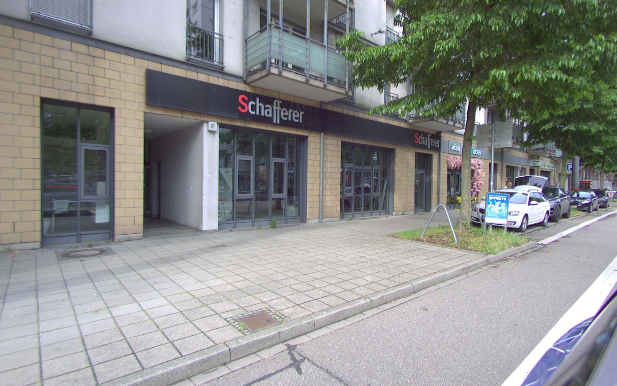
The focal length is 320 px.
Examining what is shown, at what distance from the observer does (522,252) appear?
771 centimetres

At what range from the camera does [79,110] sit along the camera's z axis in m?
7.20

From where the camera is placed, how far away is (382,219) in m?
12.8

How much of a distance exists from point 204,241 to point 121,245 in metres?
1.72

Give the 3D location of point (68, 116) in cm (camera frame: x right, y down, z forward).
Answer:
(-625, -185, 846)

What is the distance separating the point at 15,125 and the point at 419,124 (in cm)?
1482

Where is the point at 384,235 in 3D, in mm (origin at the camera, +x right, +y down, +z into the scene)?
(2247, 1245, 8999)

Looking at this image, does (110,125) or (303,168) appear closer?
(110,125)

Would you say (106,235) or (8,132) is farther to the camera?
(106,235)

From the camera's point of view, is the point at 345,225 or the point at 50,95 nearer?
the point at 50,95

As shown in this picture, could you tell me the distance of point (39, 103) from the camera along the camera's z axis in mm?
6628

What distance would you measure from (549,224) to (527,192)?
234 centimetres

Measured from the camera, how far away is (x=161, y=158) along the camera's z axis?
11.5 m

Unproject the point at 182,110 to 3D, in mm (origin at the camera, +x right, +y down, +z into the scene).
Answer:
(-3144, -1964, 8219)

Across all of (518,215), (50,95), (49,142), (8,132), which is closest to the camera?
(8,132)

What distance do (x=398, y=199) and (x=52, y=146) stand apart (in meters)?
12.9

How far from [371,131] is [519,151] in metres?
19.0

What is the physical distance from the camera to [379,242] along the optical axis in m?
8.00

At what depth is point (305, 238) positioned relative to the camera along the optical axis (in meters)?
8.22

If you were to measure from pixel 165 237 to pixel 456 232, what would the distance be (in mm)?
7797

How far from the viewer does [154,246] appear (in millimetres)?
6892

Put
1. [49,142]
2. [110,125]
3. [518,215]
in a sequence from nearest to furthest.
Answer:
[110,125] → [49,142] → [518,215]

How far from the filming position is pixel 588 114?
748 inches
